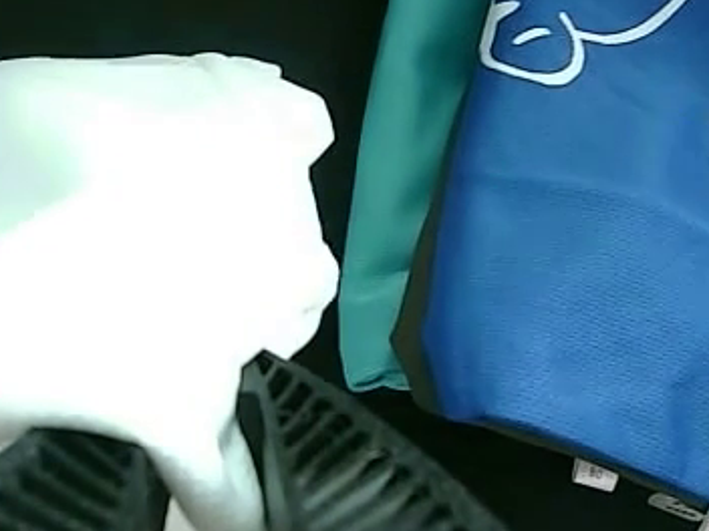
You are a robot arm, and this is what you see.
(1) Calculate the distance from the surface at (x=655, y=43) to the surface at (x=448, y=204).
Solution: 0.075m
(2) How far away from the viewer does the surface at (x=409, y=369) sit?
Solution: 0.224m
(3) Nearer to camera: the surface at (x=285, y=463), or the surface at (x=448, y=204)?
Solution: the surface at (x=285, y=463)
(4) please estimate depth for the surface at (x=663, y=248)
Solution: 0.228m
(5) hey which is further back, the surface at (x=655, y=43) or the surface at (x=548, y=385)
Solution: the surface at (x=655, y=43)
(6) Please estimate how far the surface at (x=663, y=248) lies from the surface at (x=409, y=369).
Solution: 0.066m
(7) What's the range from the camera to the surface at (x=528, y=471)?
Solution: 0.288m
